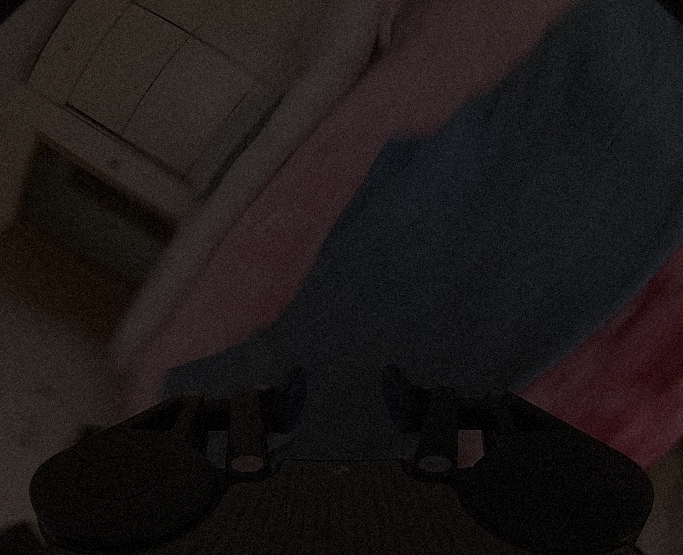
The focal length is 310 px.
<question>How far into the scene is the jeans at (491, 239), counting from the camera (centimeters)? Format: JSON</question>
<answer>{"result_cm": 18}</answer>
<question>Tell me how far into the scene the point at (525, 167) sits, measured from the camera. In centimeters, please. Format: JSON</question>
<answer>{"result_cm": 18}</answer>
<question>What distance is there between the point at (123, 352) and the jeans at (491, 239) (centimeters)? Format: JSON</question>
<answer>{"result_cm": 144}</answer>
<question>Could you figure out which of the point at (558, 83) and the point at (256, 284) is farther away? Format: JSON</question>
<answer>{"result": "point at (256, 284)"}</answer>
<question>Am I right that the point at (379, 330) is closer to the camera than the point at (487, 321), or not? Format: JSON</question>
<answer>{"result": false}</answer>
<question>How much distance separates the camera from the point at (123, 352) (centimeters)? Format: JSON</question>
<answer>{"result_cm": 115}</answer>
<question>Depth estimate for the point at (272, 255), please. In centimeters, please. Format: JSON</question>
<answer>{"result_cm": 52}</answer>
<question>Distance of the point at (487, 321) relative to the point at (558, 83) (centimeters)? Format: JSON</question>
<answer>{"result_cm": 20}</answer>
